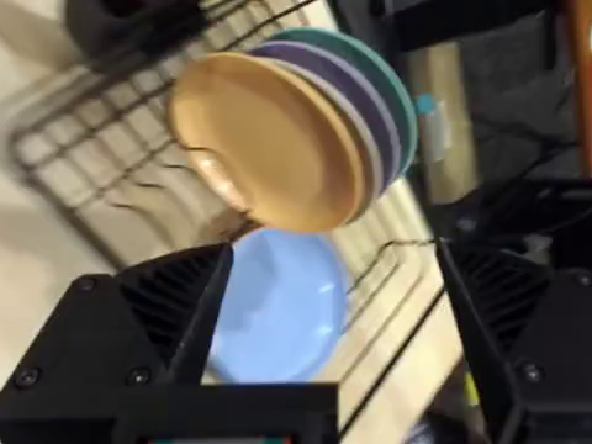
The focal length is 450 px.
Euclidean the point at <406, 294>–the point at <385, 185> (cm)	30
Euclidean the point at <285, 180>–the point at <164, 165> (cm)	11
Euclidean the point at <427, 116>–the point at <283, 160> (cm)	157
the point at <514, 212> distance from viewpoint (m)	2.29
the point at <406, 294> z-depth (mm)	637
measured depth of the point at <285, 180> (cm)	41
